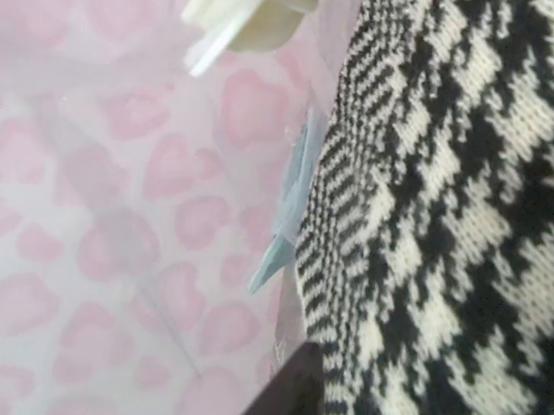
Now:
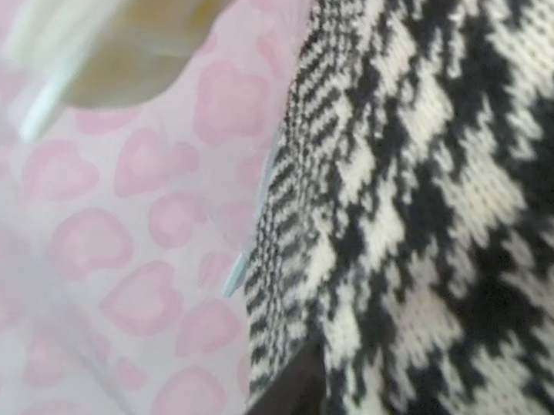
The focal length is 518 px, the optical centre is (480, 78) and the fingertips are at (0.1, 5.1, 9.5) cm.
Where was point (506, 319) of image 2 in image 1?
[546, 213]
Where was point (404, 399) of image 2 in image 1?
[463, 291]
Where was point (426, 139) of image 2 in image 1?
[478, 89]
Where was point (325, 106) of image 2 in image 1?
[379, 82]
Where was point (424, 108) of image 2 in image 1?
[476, 65]
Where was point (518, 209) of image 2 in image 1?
out of view
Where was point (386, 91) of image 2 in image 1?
[440, 59]
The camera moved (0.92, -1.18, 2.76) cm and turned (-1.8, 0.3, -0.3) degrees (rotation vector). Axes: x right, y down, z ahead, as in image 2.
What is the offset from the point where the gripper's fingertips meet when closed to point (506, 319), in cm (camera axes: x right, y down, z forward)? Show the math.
In image 1: (546, 213)
Lens distortion: small
Corrected for the turn = (546, 213) rotated by (1.8, -0.3, 0.3) degrees = (542, 196)
Parallax in y = 196 - 319 = -123 px
Pixels from centre = 196 - 78 = 118 px
Depth = (focal length · move down - pixels from centre · move ahead) / parallax = (518 · (-1.18) - 118 · 2.76) / (-123) = (-611.24 - 325.68) / (-123) = -936.92 / (-123) = 7.6 cm
Right of the camera ≈ 0.4 cm
Down from the camera ≈ 3.3 cm
From the fingertips = (right, down, depth) - fingertips = (0.4, 3.3, 7.6) - (0.1, 5.1, 9.5) = (0.3, -1.8, -1.9) cm
Between the fingers? no
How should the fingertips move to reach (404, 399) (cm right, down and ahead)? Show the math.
In image 1: (463, 291)
Lens distortion: small
Corrected for the turn = (463, 291) rotated by (1.8, -0.3, 0.3) degrees = (459, 272)
Parallax in y = 272 - 399 = -127 px
Pixels from centre = 272 - 78 = 194 px
Depth = (focal length · move down - pixels from centre · move ahead) / parallax = (518 · (-1.18) - 194 · 2.76) / (-127) = (-611.24 - 535.44) / (-127) = -1146.68 / (-127) = 9.0 cm
Right of the camera ≈ -1.3 cm
Down from the camera ≈ 5.3 cm
From the fingertips = (right, down, depth) - fingertips = (-1.3, 5.3, 9.0) - (0.1, 5.1, 9.5) = (-1.4, 0.2, -0.5) cm
Between the fingers? yes
